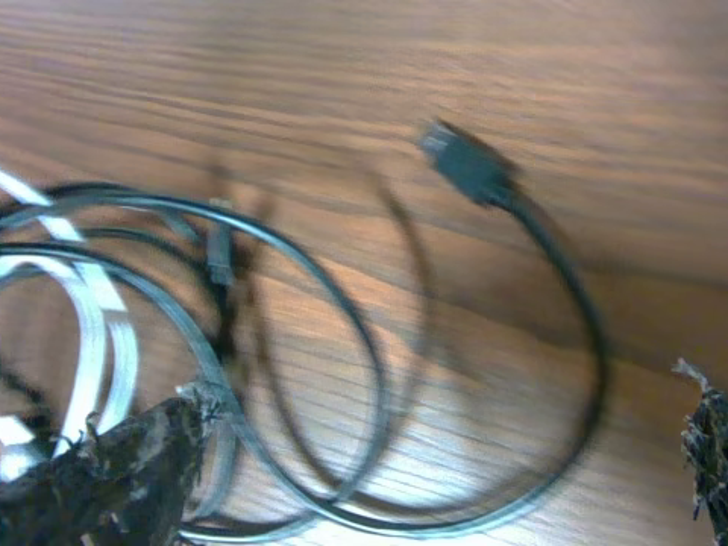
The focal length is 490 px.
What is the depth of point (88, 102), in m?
0.245
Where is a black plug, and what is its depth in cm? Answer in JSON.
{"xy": [470, 164], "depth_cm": 17.4}
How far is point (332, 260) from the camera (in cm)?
18.6
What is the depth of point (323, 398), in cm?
17.4
